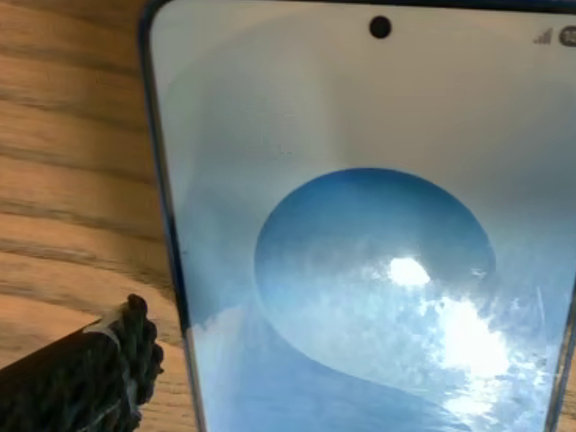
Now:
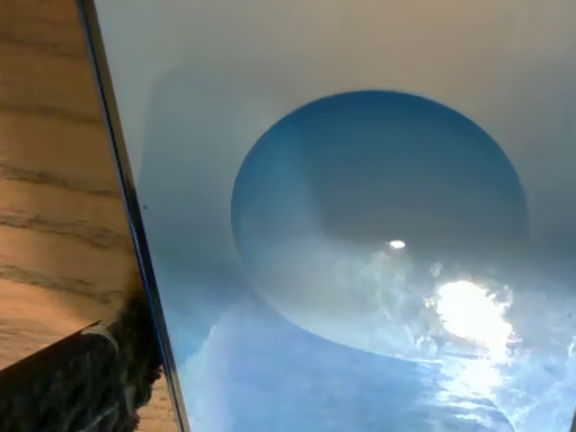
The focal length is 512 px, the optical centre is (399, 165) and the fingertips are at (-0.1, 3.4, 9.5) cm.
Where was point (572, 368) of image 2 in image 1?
[537, 400]
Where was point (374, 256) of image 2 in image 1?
[369, 298]
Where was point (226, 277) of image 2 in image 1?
[247, 312]
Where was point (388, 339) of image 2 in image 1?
[381, 369]
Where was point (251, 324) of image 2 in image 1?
[266, 352]
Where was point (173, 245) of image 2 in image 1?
[206, 285]
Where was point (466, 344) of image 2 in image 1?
[447, 376]
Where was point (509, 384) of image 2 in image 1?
[484, 412]
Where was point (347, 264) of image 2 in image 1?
[347, 304]
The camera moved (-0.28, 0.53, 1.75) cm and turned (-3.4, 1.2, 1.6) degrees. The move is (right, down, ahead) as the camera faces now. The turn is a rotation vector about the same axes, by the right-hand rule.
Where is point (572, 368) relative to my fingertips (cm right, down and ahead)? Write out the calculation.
Same point in image 1: (537, 400)
Lens distortion: small
Corrected for the turn = (537, 400) rotated by (3.4, -1.2, -1.6) degrees = (528, 359)
Shift in x = 528 - 572 = -44 px
Pixels from centre = 528 - 399 = 129 px
Depth = (focal length * move right - pixels from centre * move ahead) / shift = (512 * (-0.28) - 129 * 1.75) / (-44) = (-143.36 - 225.75) / (-44) = -369.11 / (-44) = 8.4 cm
Right of the camera = (x - centre x) * depth / focal length = (572 - 399) * 8.4 / 512 = 2.8 cm
Down from the camera = (y - centre y) * depth / focal length = (368 - 165) * 8.4 / 512 = 3.3 cm
Offset = (right, down, depth) - fingertips = (2.8, 3.3, 8.4) - (-0.1, 3.4, 9.5) = (2.9, -0.1, -1.1) cm
Would the fingertips close on that exact spot? maybe
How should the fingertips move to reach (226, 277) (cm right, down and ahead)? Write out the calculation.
Same point in image 1: (247, 312)
Lens distortion: small
Corrected for the turn = (247, 312) rotated by (3.4, -1.2, -1.6) degrees = (241, 285)
Shift in x = 241 - 226 = 15 px
Pixels from centre = 241 - 399 = -158 px
Depth = (focal length * move right - pixels from centre * move ahead) / shift = (512 * (-0.28) - (-158) * 1.75) / 15 = (-143.36 - (-276.5)) / 15 = 133.14 / 15 = 8.9 cm
Right of the camera = (x - centre x) * depth / focal length = (226 - 399) * 8.9 / 512 = -3.0 cm
Down from the camera = (y - centre y) * depth / focal length = (277 - 165) * 8.9 / 512 = 1.9 cm
Offset = (right, down, depth) - fingertips = (-3.0, 1.9, 8.9) - (-0.1, 3.4, 9.5) = (-2.9, -1.5, -0.6) cm
Would the fingertips close on that exact spot? maybe
